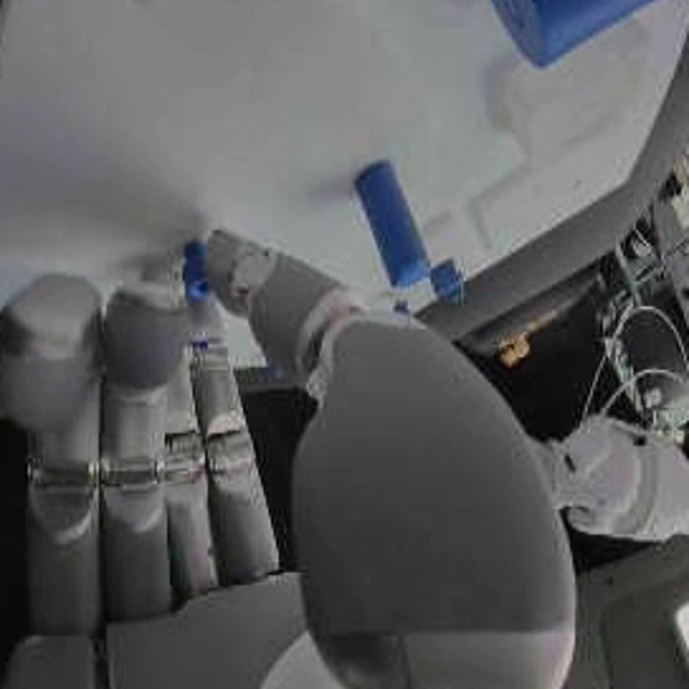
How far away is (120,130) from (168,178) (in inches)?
0.89

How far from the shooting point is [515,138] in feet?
0.527

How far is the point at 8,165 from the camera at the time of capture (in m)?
0.058

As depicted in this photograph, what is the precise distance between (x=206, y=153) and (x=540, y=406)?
3063 millimetres

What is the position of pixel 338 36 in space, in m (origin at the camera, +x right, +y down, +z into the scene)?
(0.001, -0.070, 0.084)

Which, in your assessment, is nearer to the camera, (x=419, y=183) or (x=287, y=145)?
(x=287, y=145)

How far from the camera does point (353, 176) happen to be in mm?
138

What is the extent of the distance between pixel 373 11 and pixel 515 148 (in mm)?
125

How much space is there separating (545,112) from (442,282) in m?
0.130

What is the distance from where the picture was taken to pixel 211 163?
0.100 meters

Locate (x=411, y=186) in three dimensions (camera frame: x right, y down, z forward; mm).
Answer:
(35, -63, 166)

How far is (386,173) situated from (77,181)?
4.26 inches

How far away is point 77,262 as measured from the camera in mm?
99

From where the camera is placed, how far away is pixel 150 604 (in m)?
0.065

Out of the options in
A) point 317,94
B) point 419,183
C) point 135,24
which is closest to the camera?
point 135,24

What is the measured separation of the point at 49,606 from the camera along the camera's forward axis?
0.158 ft

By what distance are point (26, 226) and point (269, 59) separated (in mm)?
86

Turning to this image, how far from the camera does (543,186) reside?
0.211 m

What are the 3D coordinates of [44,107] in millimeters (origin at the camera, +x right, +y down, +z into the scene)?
(-70, -50, 55)

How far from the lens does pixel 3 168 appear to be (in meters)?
0.057

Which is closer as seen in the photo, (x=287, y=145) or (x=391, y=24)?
(x=391, y=24)

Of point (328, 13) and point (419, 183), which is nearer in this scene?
point (328, 13)

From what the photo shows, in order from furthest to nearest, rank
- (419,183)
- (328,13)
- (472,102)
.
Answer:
(419,183) > (472,102) > (328,13)
